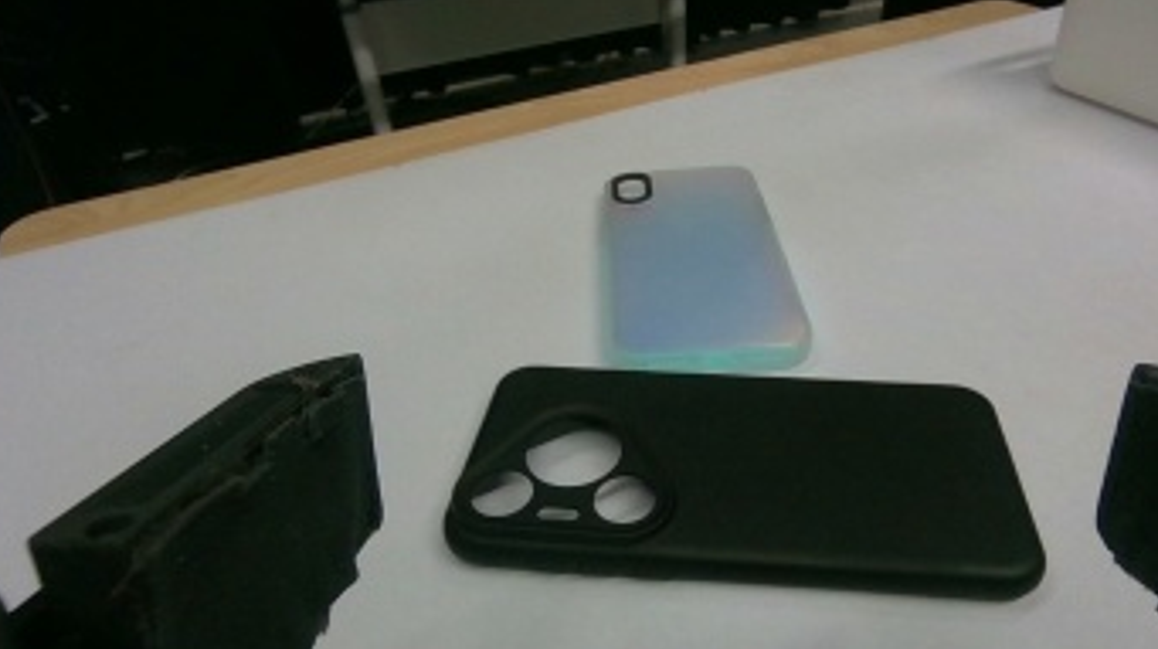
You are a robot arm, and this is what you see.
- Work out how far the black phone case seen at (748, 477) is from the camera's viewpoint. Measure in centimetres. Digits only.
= 21.5
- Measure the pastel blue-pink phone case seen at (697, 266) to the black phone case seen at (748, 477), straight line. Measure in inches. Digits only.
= 4.6
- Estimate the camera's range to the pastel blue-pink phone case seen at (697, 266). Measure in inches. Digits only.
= 12.1
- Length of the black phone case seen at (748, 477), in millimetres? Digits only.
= 161
